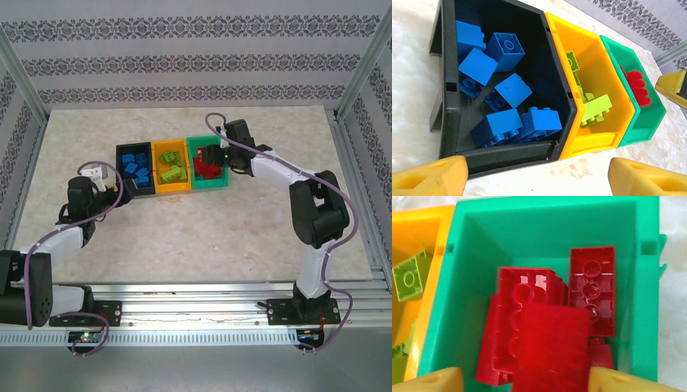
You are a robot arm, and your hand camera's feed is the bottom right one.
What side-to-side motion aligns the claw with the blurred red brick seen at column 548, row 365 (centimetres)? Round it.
1 centimetre to the right, approximately.

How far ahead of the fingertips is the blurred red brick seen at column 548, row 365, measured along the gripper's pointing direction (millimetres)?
Around 17 millimetres forward.

